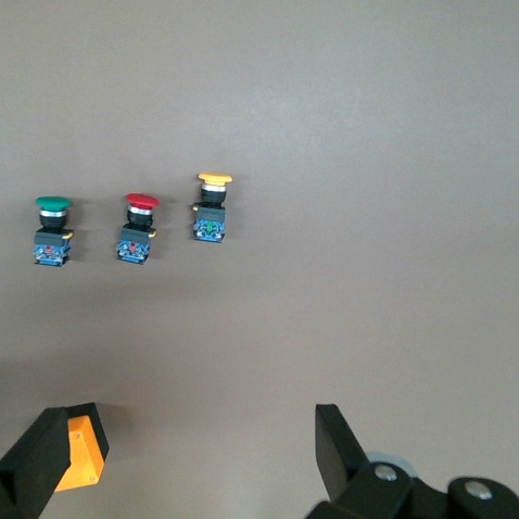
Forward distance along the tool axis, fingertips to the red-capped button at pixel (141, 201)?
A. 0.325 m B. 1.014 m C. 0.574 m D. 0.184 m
A. 0.325 m
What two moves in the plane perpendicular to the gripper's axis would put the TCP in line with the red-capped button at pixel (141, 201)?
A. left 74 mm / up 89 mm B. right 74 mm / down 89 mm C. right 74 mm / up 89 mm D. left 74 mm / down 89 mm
A. left 74 mm / up 89 mm
